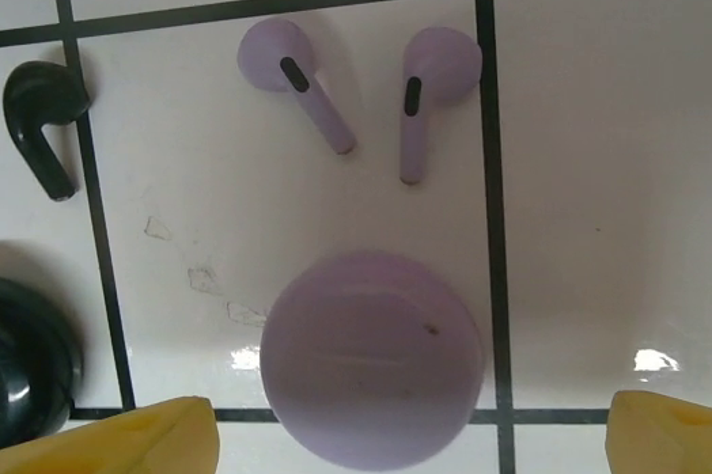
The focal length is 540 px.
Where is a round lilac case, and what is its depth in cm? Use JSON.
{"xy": [374, 327], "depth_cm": 11.1}
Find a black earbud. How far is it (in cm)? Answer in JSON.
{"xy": [44, 118], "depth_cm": 12.5}
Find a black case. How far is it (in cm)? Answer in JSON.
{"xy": [6, 361], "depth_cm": 12.8}
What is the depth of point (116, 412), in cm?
14.5
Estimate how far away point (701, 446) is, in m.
0.069
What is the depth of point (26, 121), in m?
0.123
